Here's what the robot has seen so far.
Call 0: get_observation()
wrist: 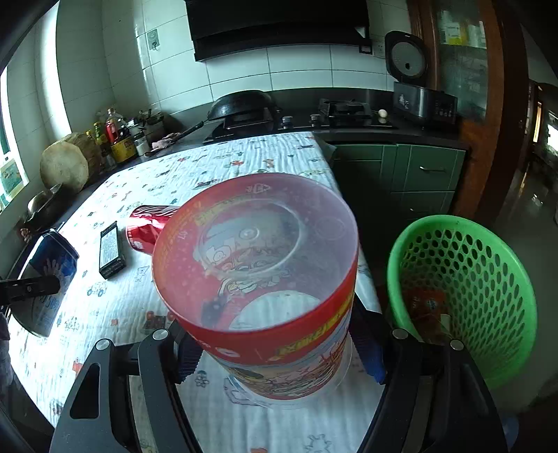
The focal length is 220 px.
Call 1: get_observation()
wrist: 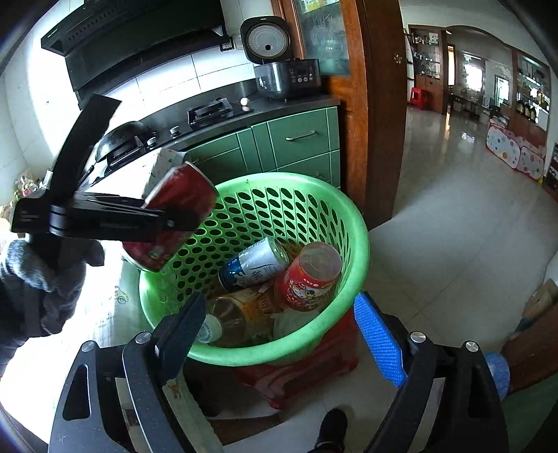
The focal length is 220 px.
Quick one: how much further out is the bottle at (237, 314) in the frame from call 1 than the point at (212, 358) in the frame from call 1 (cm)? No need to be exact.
Roughly 10 centimetres
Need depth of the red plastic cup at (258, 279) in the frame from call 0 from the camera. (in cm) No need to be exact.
Roughly 4 centimetres
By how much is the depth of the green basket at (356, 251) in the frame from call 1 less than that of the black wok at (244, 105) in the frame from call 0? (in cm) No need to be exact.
56 centimetres
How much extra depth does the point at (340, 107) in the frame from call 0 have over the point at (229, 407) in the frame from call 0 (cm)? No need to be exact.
Roughly 63 centimetres
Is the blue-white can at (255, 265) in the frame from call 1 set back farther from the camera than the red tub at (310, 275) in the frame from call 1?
Yes
